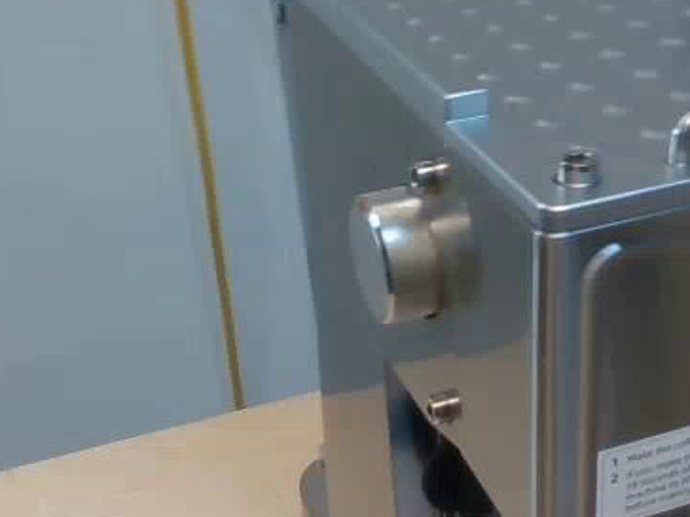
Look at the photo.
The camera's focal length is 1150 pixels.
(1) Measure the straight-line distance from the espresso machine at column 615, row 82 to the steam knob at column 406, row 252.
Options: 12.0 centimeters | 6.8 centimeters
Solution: 6.8 centimeters
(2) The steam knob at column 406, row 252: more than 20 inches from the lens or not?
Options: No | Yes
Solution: No
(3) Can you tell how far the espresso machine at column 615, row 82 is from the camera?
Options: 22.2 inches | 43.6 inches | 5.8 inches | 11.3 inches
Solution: 11.3 inches
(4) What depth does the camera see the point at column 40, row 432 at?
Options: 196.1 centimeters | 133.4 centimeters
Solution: 133.4 centimeters
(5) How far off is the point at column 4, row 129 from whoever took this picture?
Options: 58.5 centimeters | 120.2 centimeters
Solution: 120.2 centimeters
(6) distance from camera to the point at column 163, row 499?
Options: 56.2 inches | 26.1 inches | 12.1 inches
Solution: 26.1 inches
